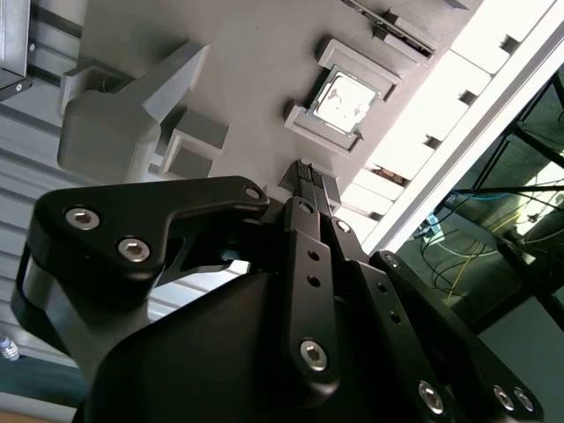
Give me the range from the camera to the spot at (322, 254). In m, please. 0.102
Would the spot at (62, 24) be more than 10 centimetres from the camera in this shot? Yes.
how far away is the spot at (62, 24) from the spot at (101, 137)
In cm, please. 16.9
